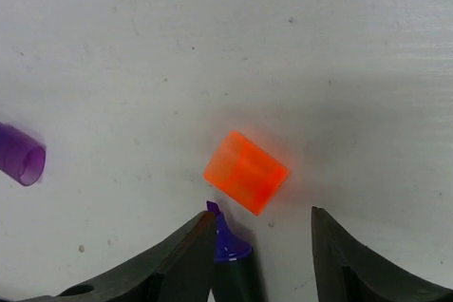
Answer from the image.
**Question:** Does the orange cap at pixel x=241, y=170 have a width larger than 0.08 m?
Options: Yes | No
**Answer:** No

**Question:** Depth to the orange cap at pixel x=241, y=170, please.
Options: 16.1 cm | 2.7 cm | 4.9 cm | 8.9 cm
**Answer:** 16.1 cm

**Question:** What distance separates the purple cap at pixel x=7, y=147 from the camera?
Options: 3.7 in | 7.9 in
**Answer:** 7.9 in

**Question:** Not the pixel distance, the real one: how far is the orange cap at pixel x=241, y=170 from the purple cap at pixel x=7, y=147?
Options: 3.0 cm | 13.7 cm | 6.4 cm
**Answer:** 13.7 cm

